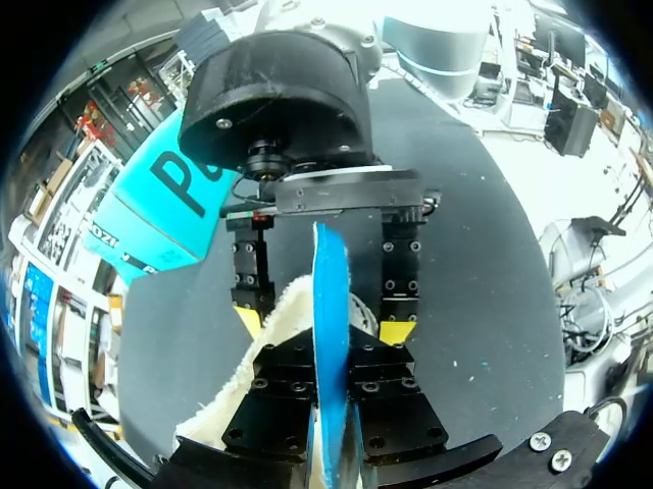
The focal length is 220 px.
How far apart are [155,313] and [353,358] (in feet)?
0.99

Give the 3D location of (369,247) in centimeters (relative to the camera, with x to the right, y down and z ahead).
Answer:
(3.2, -0.3, 18.1)

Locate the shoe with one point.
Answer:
(279, 319)

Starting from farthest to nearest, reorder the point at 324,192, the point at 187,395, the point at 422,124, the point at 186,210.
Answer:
the point at 422,124, the point at 186,210, the point at 187,395, the point at 324,192

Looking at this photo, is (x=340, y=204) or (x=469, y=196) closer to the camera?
(x=340, y=204)

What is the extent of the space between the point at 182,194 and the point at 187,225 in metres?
0.04

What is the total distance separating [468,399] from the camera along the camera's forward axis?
0.10 meters

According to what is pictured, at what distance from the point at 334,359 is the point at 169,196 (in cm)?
24.2

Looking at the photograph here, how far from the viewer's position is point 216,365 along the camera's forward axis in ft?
0.54

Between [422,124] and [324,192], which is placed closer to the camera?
[324,192]

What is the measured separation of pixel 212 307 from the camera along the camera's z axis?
0.20 m

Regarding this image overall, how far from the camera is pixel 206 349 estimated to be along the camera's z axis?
17.6 centimetres

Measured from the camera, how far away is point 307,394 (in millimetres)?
61

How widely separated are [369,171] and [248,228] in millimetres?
80

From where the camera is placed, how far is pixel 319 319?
79 mm

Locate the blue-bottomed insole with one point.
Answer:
(329, 294)

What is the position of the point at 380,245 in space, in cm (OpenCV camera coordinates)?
(4.0, -0.5, 17.9)

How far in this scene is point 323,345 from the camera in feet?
0.25

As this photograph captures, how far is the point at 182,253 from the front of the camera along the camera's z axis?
0.22 metres
